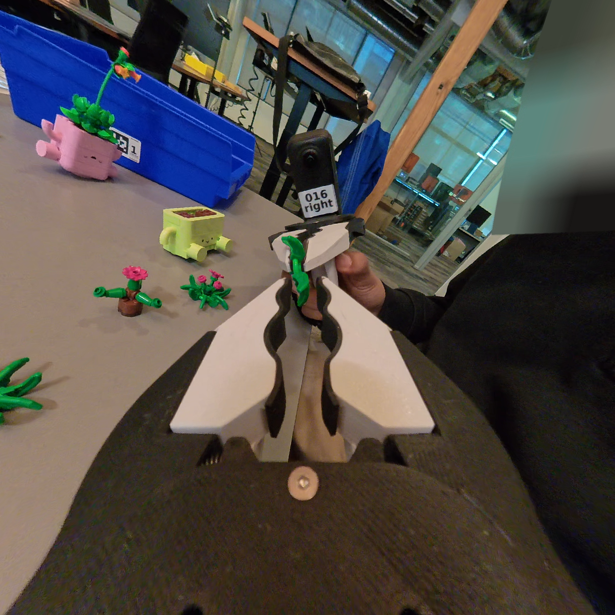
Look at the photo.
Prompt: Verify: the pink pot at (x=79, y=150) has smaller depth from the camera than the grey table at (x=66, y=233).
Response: no

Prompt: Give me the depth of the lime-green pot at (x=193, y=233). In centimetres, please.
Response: The depth is 26.8 centimetres.

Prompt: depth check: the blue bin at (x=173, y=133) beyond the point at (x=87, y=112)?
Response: yes

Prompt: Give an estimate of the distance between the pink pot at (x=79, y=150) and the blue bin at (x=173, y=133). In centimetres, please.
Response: That's roughly 11.3 centimetres.

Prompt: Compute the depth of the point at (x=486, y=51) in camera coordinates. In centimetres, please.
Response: Its depth is about 301.9 centimetres.

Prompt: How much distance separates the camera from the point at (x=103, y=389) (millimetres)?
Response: Its depth is about 152 millimetres.

